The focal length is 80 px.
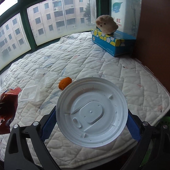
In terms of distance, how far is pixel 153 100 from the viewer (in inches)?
7.09

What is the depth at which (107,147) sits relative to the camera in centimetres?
13.4

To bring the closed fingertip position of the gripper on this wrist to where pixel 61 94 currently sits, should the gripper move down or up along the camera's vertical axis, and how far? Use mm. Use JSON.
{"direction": "up", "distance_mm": 22}

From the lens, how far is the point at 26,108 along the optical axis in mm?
220

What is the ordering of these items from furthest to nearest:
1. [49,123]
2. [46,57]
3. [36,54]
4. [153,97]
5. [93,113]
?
[36,54]
[46,57]
[153,97]
[93,113]
[49,123]

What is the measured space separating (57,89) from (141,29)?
0.400 metres

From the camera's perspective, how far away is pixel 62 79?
0.259m

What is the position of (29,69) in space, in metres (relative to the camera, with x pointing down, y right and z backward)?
(-0.085, -0.314, -0.364)

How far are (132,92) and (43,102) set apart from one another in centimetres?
27.9

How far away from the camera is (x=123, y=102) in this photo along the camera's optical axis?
0.314 ft

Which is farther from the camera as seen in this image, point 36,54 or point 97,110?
point 36,54

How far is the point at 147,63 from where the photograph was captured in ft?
0.861

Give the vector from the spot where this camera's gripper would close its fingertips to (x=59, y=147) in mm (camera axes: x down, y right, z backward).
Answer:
(115, -75, -14)

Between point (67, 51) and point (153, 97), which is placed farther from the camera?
point (67, 51)

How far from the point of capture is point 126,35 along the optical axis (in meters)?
0.309

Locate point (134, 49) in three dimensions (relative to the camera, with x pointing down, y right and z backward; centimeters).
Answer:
(-16.8, 22.9, -30.3)

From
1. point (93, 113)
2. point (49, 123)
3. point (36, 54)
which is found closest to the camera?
point (49, 123)

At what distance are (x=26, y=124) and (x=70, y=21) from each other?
2.352 feet

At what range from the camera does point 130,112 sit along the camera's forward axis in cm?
8.6

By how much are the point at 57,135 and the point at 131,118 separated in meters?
0.177

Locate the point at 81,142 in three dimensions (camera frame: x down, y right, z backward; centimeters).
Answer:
(6.9, -0.6, -8.0)

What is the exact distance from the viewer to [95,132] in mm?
90

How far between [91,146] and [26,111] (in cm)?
24.8

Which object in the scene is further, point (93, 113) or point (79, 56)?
point (79, 56)

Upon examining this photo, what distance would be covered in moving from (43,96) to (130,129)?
259 mm

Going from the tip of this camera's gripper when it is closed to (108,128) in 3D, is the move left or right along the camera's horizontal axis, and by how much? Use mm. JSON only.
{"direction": "right", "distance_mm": 20}

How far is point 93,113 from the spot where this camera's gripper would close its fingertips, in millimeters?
25
